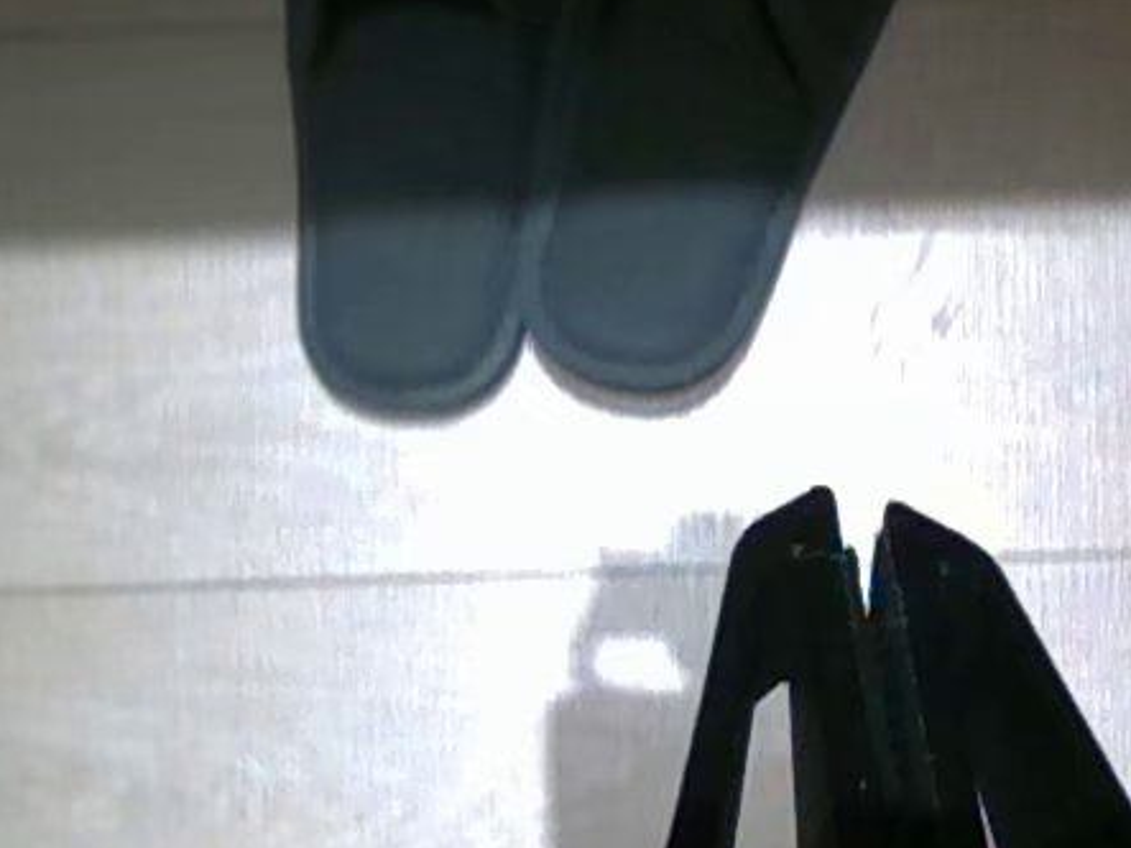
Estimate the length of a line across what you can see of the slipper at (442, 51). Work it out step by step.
Physical size ~ 9.0 cm
Edge pixels: (289, 51), (550, 51)
Apparent size = 550 - 289 = 261 px
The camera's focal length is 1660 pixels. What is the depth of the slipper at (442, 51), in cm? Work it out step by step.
Depth = focal length * physical size / apparent size = 1660 * 9.0 / 261 = 57.2 cm
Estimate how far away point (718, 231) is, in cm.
54.9
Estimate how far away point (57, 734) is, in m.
0.569
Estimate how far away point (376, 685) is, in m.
0.569
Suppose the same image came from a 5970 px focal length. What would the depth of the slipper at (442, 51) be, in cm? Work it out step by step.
Depth = focal length * physical size / apparent size = 5970 * 9.0 / 261 = 205.9 cm
